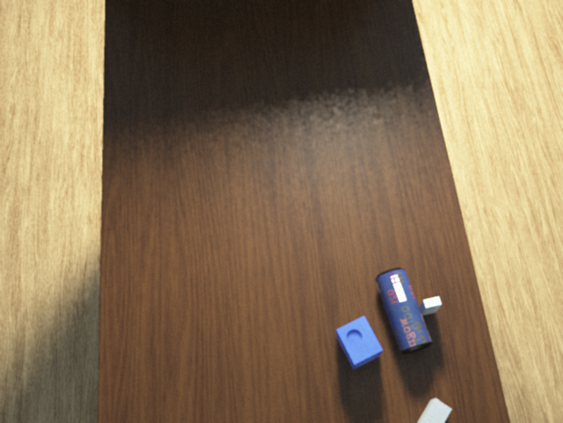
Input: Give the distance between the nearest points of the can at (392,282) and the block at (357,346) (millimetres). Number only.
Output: 31
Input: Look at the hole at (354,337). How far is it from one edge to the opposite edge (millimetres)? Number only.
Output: 25
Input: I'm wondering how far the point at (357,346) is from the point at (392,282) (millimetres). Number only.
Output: 123
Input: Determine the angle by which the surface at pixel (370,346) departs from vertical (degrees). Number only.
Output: 90
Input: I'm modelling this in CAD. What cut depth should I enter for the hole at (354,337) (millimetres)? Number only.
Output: 4
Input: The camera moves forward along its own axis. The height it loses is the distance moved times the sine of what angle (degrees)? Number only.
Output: 68
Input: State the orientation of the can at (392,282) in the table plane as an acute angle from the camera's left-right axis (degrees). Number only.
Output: 74
